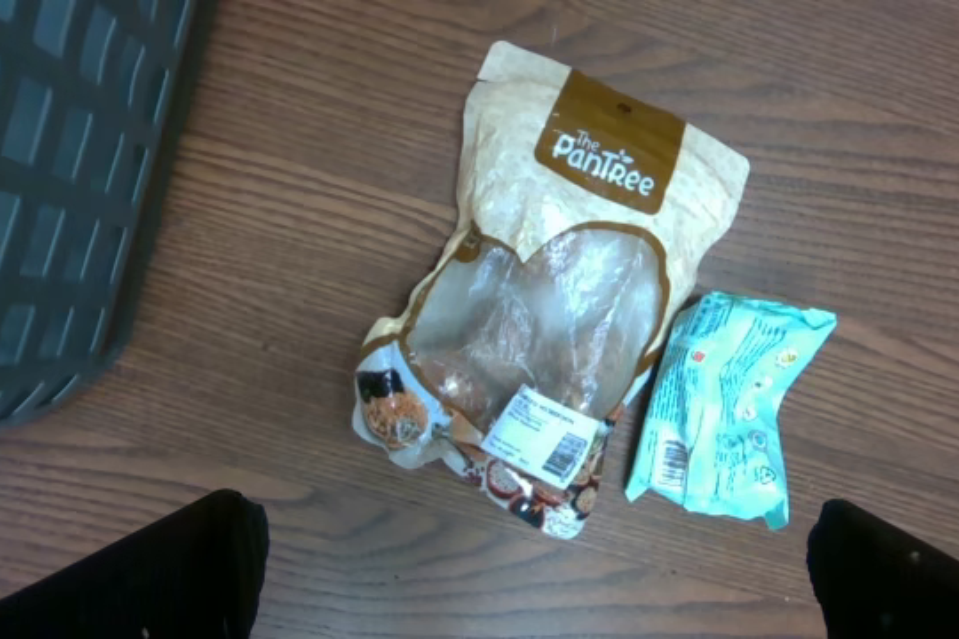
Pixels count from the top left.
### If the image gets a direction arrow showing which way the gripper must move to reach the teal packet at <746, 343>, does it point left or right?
Right.

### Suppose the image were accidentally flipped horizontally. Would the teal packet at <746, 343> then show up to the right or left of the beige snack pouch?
Left.

